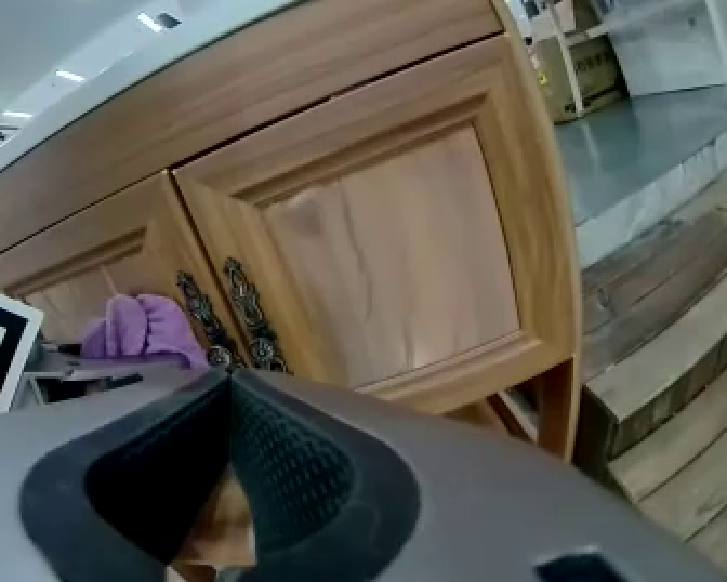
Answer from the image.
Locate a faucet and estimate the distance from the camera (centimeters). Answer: The camera can't see the faucet from here.
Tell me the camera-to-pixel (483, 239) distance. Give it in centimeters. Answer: 27.0cm
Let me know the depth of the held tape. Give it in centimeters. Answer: I can't tell, because I don't see any held tape.
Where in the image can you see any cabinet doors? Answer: (384, 236)
